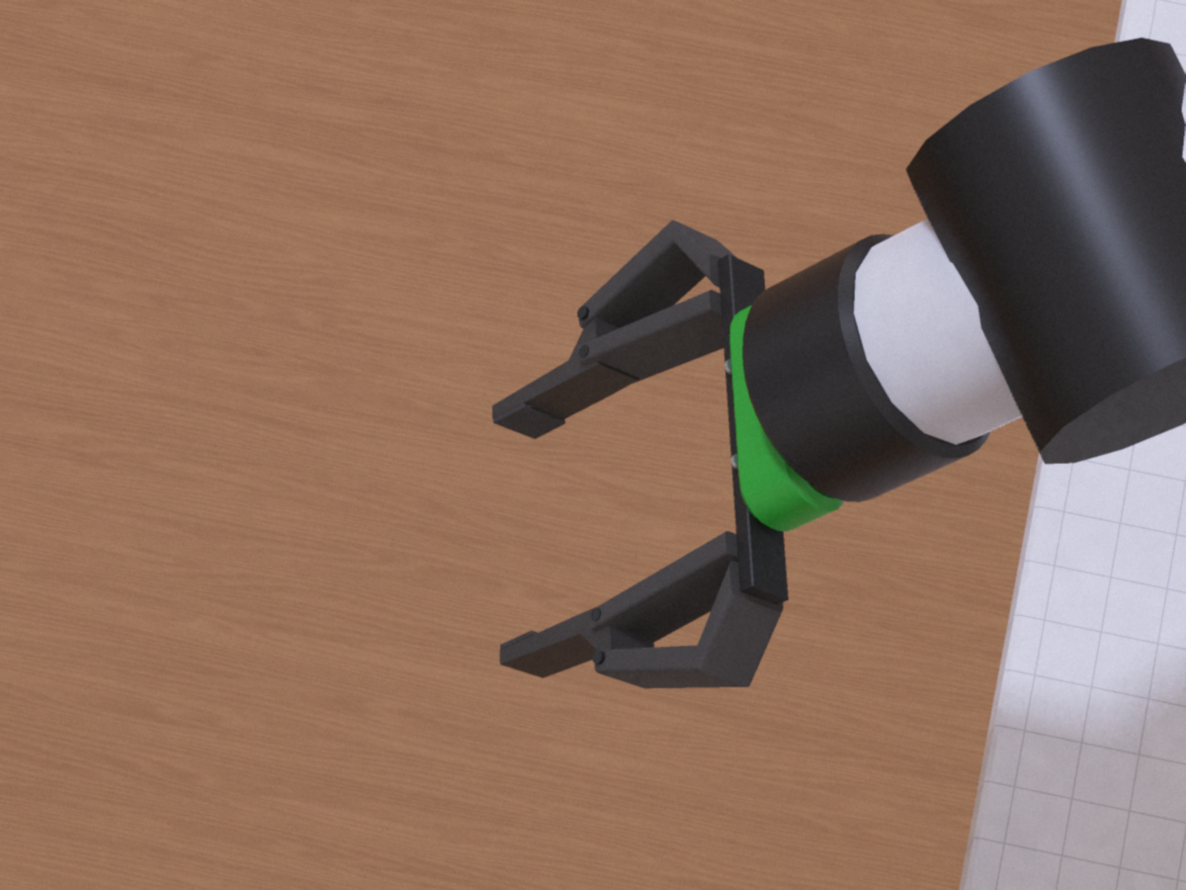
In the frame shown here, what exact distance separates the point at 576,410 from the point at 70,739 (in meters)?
0.946

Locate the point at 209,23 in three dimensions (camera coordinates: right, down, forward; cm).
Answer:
(-25.3, -27.7, 212.0)

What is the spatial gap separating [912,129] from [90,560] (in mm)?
597

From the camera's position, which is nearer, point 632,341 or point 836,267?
point 836,267

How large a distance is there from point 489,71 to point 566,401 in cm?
102.6

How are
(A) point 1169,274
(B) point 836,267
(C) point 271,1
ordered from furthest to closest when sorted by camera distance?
(C) point 271,1 > (B) point 836,267 > (A) point 1169,274

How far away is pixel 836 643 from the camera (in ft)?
6.567

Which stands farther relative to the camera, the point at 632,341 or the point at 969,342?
the point at 632,341

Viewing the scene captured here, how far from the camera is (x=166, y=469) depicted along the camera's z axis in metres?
2.036

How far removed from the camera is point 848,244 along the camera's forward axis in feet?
6.806

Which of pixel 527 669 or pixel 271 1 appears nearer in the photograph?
pixel 527 669

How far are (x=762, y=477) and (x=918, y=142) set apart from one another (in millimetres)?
1119

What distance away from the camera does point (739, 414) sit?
3.351 feet

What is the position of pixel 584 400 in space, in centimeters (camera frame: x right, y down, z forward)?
(-0.3, -1.5, 111.1)

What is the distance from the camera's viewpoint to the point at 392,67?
2111 millimetres

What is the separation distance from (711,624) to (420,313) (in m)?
1.076

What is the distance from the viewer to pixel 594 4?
6.963 ft

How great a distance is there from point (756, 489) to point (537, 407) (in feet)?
0.430

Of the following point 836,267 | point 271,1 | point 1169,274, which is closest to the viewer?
point 1169,274

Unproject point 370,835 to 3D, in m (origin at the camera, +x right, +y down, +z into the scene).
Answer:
(-0.136, 0.238, 1.970)

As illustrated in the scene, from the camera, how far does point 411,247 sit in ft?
6.810

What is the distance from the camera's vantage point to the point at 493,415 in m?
1.121

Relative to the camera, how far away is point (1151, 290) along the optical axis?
0.897 m
